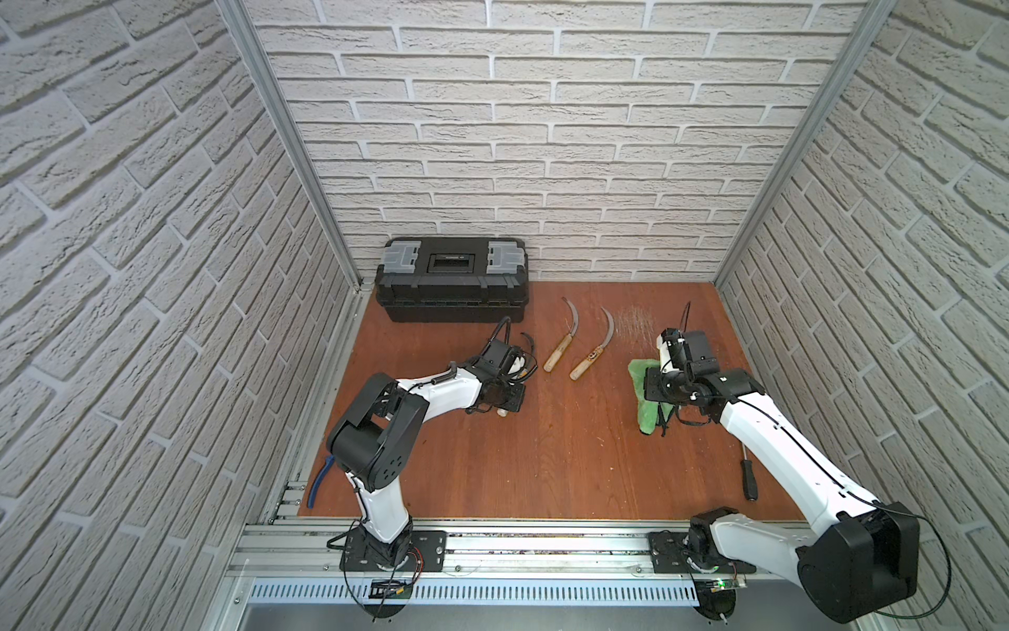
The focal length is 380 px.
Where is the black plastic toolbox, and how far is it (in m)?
(453, 279), 0.998 m
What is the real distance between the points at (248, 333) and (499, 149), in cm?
69.1
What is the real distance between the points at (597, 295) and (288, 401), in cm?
89.6
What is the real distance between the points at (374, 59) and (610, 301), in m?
0.862
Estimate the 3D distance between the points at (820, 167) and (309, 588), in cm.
137.6
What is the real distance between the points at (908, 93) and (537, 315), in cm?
87.0
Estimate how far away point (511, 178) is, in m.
1.000
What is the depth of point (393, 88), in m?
0.829
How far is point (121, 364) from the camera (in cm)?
52.2
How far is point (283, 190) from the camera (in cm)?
88.7
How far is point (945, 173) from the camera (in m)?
0.596
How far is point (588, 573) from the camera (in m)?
0.741
